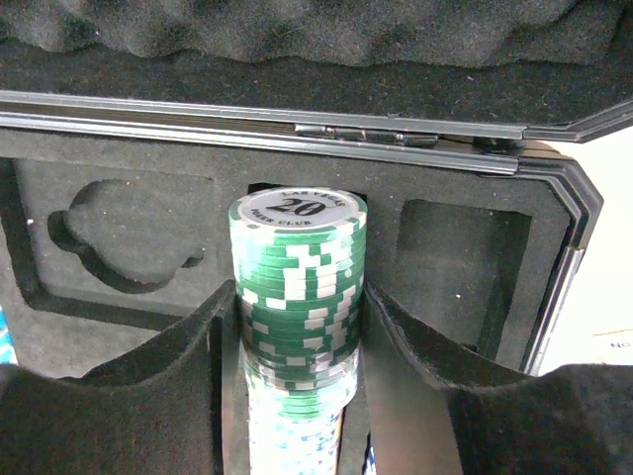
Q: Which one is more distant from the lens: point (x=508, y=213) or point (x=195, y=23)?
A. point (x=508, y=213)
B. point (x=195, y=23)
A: A.
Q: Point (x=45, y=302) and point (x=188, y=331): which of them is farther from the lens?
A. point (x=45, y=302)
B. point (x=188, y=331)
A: A.
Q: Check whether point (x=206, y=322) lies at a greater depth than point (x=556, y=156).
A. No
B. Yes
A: A.
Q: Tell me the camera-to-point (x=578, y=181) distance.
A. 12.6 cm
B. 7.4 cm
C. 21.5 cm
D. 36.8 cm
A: A.
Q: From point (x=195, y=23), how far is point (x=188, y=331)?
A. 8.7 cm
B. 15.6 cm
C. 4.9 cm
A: A.
